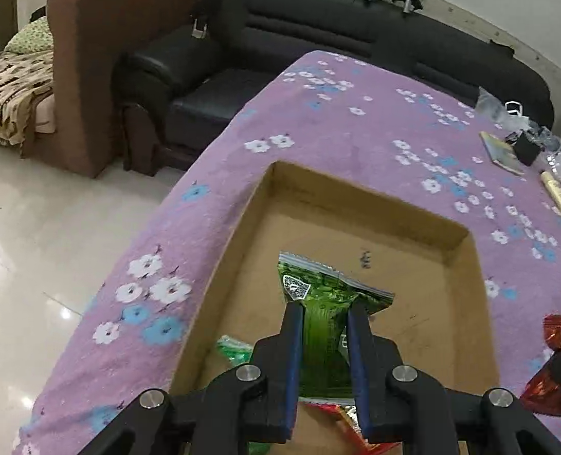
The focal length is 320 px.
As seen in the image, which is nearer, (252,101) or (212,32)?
(252,101)

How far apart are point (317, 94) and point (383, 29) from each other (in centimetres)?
104.1

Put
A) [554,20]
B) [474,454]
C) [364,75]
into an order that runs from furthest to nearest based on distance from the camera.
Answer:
1. [554,20]
2. [364,75]
3. [474,454]

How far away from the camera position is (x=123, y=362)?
16.7 centimetres

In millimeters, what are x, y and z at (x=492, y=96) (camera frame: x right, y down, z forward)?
(846, -548, 997)

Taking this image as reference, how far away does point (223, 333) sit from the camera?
199mm

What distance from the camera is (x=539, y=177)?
466 mm

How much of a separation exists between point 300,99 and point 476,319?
0.360 meters

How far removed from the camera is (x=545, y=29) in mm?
979

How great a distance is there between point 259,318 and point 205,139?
1.020 meters

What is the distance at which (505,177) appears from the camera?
0.426m

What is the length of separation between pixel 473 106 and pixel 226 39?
118.2 cm

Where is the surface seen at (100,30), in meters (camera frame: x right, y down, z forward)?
(-0.660, -0.681, 0.816)

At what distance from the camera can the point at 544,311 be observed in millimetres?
254

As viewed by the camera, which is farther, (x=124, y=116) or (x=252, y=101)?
(x=124, y=116)

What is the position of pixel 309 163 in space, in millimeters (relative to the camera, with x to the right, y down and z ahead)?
(31, -70, 335)

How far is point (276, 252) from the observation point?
0.251 metres

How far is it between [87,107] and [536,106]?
204.3cm

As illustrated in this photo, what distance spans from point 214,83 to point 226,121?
10.74 inches

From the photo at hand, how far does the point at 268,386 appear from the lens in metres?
0.071

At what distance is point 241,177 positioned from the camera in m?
0.295

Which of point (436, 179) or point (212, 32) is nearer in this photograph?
point (436, 179)

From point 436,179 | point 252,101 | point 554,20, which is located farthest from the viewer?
point 554,20
